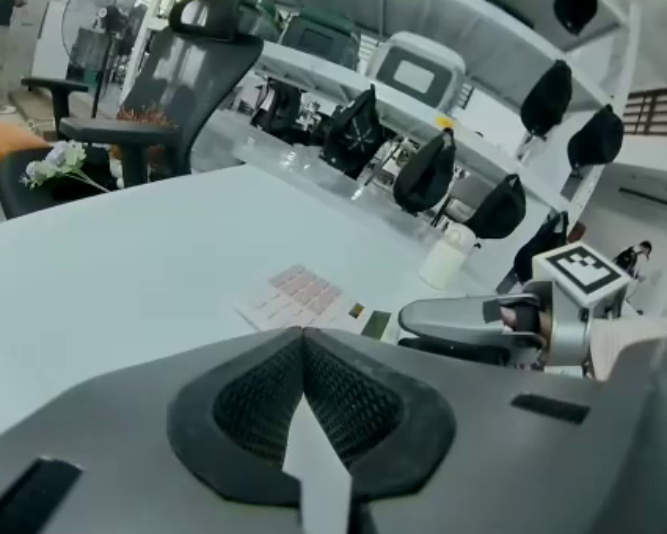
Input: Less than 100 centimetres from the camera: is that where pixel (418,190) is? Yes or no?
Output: yes
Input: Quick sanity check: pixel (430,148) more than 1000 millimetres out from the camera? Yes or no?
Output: no
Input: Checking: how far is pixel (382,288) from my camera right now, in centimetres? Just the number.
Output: 39.6
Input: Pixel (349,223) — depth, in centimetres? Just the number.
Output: 56.3
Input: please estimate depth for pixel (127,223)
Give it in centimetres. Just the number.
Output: 20.7
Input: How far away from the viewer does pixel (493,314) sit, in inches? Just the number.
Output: 6.6
